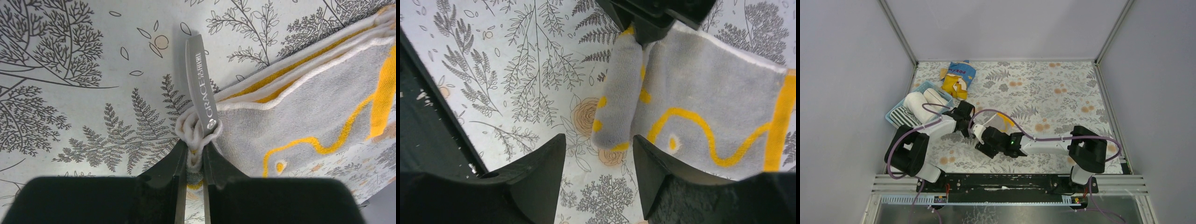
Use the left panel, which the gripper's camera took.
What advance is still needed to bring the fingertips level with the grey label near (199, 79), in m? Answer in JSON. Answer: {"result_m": 0.011}
